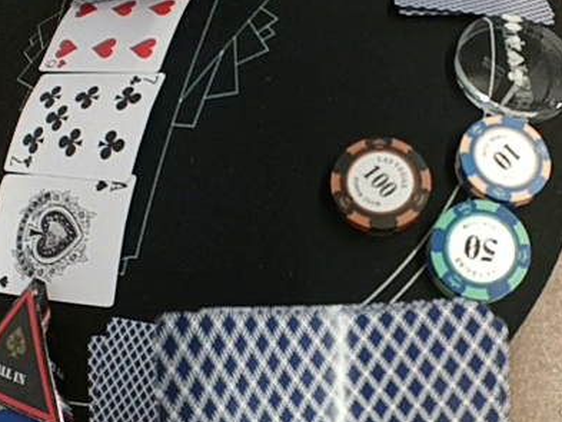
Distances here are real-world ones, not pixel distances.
Can you measure pixel (26, 319) to pixel (546, 156)?
~23.6 centimetres

Can you measure pixel (115, 348) to pixel (19, 19)?
~23.5 centimetres

Can you measure pixel (312, 228) to pixel (72, 119)?
~14.2 centimetres

